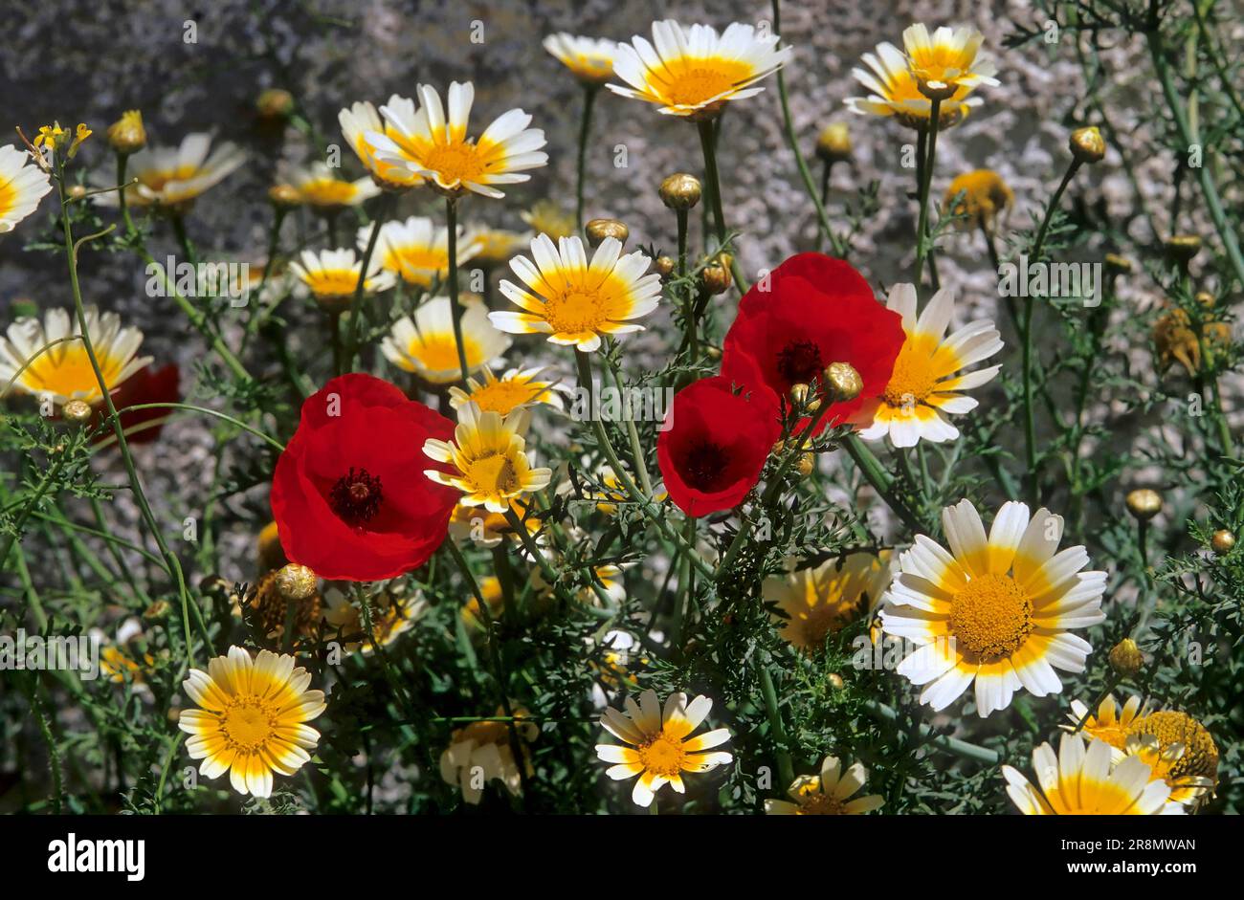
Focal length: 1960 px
How far away from the viewer does point x=25, y=667 sit? Answer: 55.3 cm
depth from camera for the yellow pollen disc seen at x=991, y=617 Answer: 49.6 cm
Say whether the red poppy flower seen at x=361, y=482 is located less than 100 cm from the camera that shot this. Return a boolean. Answer: true
Please estimate how far the yellow pollen disc seen at x=991, y=617 lies from the red poppy flower seen at x=361, y=482. Answer: 16.7 cm
How far is the white and yellow daisy seen at x=993, y=606 from where the picture was taken? Answer: 49.7 cm
Find the depth of point x=863, y=592. Answer: 55.7 cm
is point x=878, y=722 more distant from the lens than point x=298, y=80
Return a boolean. Answer: false
